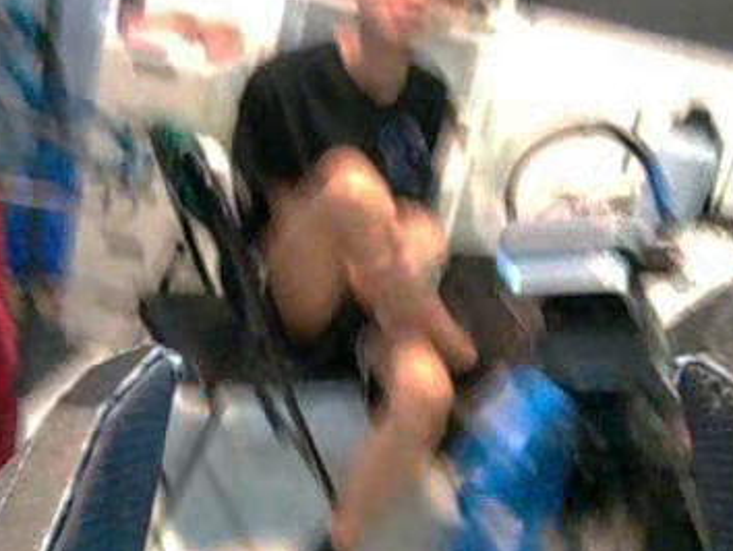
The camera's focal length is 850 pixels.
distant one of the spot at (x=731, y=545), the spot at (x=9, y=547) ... the spot at (x=731, y=545)
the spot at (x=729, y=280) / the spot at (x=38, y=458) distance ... 12 in
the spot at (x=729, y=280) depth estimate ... 13 in
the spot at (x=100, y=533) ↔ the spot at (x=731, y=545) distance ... 3 in
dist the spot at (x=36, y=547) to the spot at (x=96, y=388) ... 1 in
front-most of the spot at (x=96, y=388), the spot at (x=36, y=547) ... the spot at (x=36, y=547)
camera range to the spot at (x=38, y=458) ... 3 in
